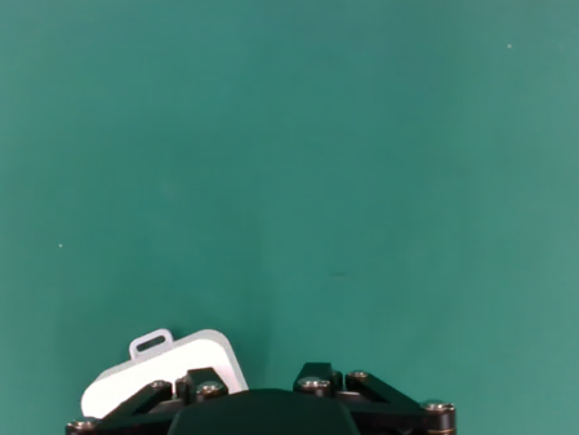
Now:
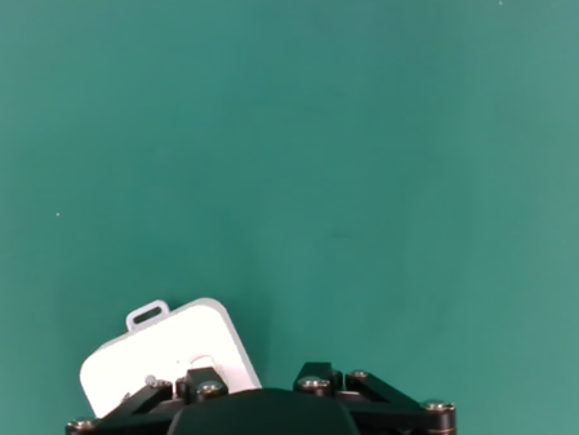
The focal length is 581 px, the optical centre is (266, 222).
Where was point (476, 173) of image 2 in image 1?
[481, 213]
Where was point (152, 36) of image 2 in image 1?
[165, 66]
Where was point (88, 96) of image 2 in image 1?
[99, 123]
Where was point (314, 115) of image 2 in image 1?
[322, 150]
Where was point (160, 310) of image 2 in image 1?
[163, 339]
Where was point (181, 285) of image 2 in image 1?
[184, 314]
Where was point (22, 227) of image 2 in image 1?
[29, 251]
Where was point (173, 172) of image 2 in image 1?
[181, 201]
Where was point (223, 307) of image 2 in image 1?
[225, 338]
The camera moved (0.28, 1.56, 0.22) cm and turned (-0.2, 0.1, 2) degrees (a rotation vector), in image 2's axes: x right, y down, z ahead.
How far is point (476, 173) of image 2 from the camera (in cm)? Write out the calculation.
In image 1: (481, 213)
Lens distortion: small
Without the rotation = (481, 213) rotated by (0.2, -0.1, -2) degrees = (479, 204)
Shift in y = 204 - 173 = 31 px
Pixels from centre = 204 - 222 = -18 px
Depth = (focal length × move down - pixels from centre × move ahead) / shift = (581 × 1.56 - (-18) × 0.22) / 31 = (906.36 - (-3.96)) / 31 = 910.32 / 31 = 29.4 cm
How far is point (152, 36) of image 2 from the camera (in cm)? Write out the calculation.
In image 1: (165, 66)
Lens distortion: small
Without the rotation = (165, 66) rotated by (0.2, -0.1, -2) degrees = (158, 67)
Shift in y = 67 - 36 = 31 px
Pixels from centre = 67 - 222 = -155 px
Depth = (focal length × move down - pixels from centre × move ahead) / shift = (581 × 1.56 - (-155) × 0.22) / 31 = (906.36 - (-34.1)) / 31 = 940.46 / 31 = 30.3 cm
